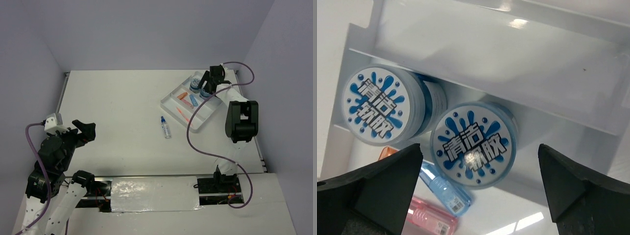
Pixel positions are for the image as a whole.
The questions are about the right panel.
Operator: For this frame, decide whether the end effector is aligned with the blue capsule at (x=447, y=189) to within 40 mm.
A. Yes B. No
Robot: B
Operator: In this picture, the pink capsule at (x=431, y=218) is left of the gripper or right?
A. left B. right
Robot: A
